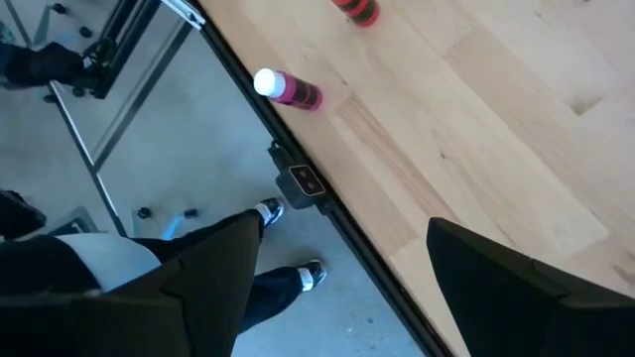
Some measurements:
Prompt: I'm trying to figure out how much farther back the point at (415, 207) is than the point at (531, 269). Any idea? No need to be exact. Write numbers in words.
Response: Two hundred ninety-three millimetres

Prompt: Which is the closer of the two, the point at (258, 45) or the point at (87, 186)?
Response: The point at (258, 45)

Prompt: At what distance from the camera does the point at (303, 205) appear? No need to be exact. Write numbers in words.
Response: Three hundred seventy-seven millimetres

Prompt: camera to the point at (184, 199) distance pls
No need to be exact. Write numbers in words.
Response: One thousand seven hundred sixty millimetres

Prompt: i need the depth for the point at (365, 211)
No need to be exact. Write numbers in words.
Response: Three hundred ninety millimetres

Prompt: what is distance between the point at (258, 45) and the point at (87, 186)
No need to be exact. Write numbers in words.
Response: Two thousand three hundred twenty millimetres

